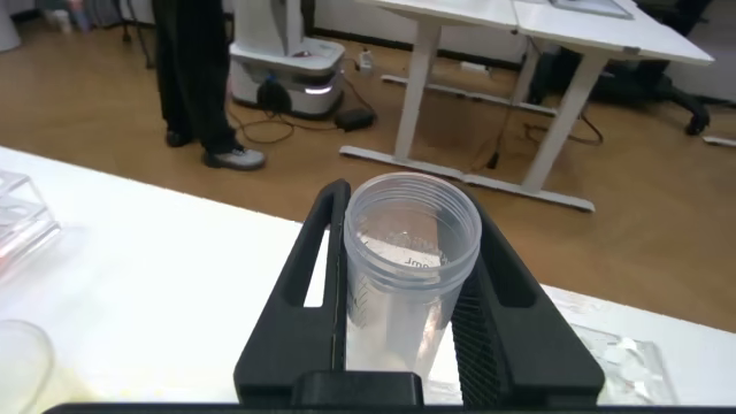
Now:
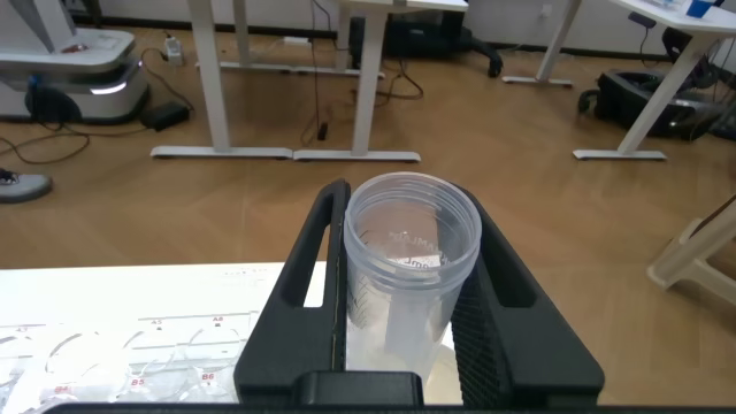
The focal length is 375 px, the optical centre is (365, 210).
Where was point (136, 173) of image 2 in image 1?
[326, 165]
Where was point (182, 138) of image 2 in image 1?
[365, 142]
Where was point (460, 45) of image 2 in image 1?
[658, 94]
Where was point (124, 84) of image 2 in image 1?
[330, 88]
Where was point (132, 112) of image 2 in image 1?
[328, 111]
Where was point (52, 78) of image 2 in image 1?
[281, 76]
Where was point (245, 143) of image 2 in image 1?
[420, 157]
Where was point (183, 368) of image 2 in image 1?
hidden
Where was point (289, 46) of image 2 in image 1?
[466, 71]
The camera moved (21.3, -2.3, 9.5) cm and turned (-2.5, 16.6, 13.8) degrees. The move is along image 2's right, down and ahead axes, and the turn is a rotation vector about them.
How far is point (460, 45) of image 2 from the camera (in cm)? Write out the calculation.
Match in image 1: (658, 94)
Lens distortion: small
With the camera's turn undone = (658, 94) rotated by (2.5, -16.6, -13.8) degrees = (485, 48)
Parallax in x = 485 - 460 = 25 px
Pixels from centre = 485 - 365 = 120 px
Depth = (focal length × move right - pixels from centre × move ahead) / parallax = (375 × 21.3 - 120 × 9.5) / 25 = (7987.5 - 1140) / 25 = 6847.5 / 25 = 273.9 cm
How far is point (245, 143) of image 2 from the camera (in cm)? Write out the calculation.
Match in image 1: (420, 157)
Lens distortion: small
With the camera's turn undone = (420, 157) rotated by (2.5, -16.6, -13.8) degrees = (295, 141)
Parallax in x = 295 - 245 = 50 px
Pixels from centre = 295 - 365 = -70 px
Depth = (focal length × move right - pixels from centre × move ahead) / parallax = (375 × 21.3 - (-70) × 9.5) / 50 = (7987.5 - (-665)) / 50 = 8652.5 / 50 = 173.1 cm
